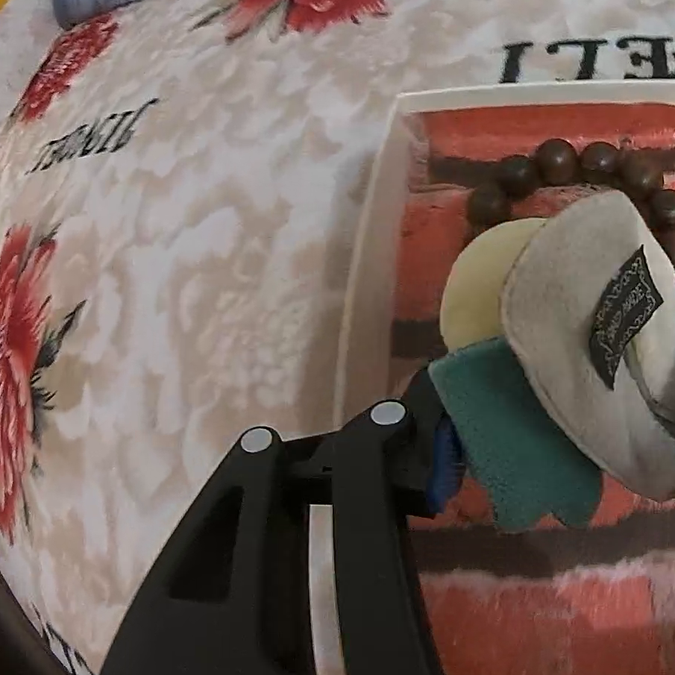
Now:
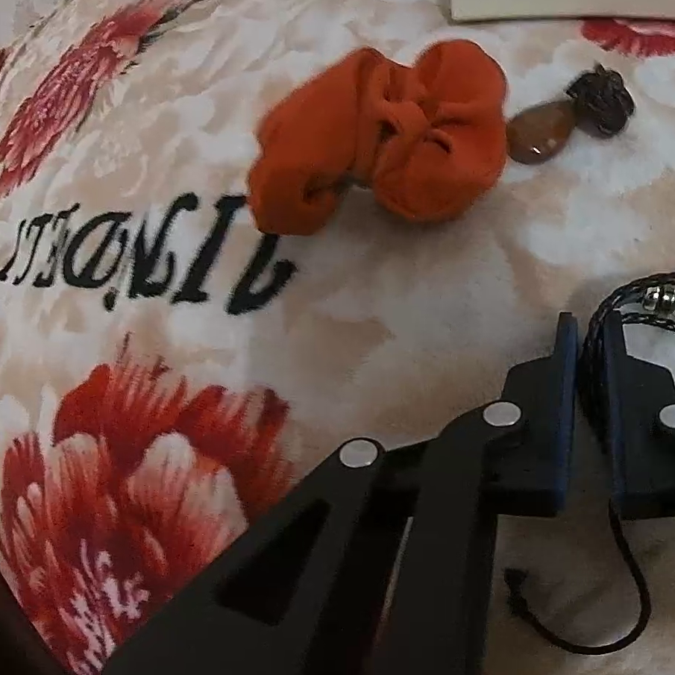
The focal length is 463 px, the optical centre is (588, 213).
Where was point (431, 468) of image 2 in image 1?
on the gripper
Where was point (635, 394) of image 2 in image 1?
on the gripper
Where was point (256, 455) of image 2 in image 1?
out of view
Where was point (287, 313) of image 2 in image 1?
out of view
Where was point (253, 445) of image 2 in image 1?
out of view
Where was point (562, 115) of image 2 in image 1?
out of view
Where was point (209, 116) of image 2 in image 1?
out of view
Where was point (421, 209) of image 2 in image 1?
out of view
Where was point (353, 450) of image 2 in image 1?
on the gripper
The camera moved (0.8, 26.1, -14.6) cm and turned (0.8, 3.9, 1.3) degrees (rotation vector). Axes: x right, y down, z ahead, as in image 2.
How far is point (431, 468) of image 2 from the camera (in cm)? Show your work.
Same point in image 1: it moves with the camera, so can't triangulate
Estimated depth ≈ 6.1 cm
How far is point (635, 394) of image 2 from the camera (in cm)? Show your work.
Same point in image 1: it moves with the camera, so can't triangulate
Estimated depth ≈ 8.4 cm
